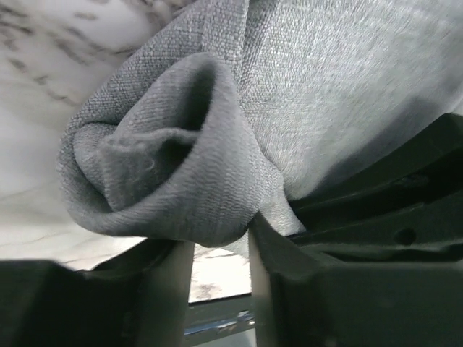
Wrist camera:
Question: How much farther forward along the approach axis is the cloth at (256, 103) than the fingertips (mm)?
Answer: 8 mm

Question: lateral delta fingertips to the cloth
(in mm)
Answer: right: 15 mm

